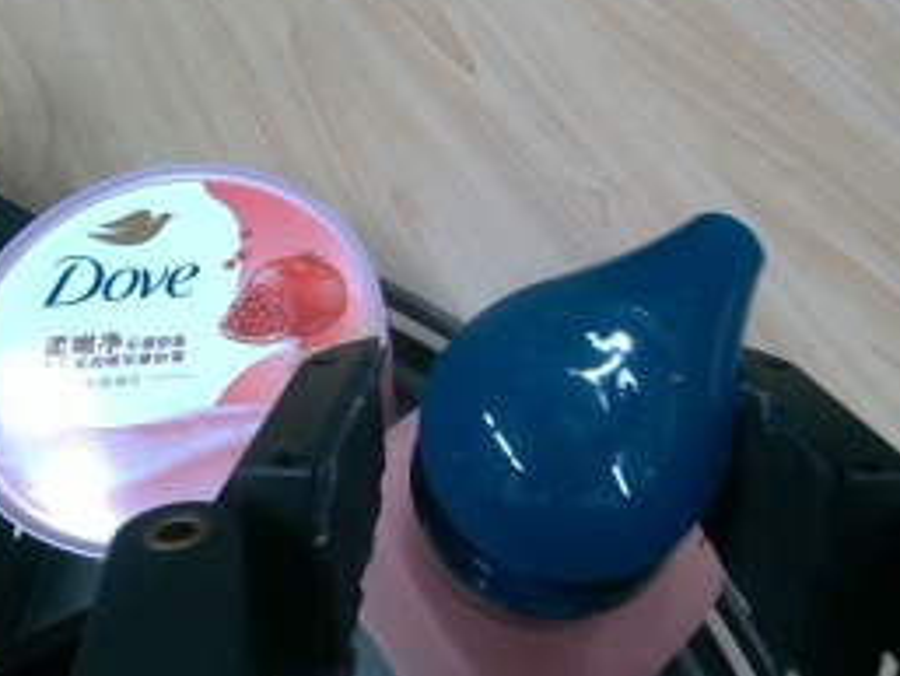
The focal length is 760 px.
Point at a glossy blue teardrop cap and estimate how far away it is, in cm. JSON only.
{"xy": [583, 394], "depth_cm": 8.6}
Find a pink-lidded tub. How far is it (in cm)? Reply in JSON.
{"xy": [152, 306], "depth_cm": 17.2}
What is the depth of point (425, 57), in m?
0.300
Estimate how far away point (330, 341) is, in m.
0.170
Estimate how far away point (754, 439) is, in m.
0.086
